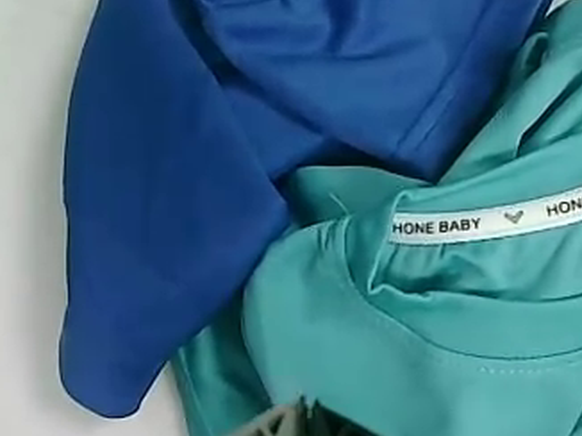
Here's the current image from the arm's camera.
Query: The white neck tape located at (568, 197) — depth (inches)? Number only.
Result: 9.5
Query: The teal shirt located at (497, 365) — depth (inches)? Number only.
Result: 9.6
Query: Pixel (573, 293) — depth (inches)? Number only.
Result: 9.5
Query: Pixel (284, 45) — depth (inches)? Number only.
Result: 11.3
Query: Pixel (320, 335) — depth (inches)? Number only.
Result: 10.5
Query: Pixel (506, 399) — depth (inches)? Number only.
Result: 9.6
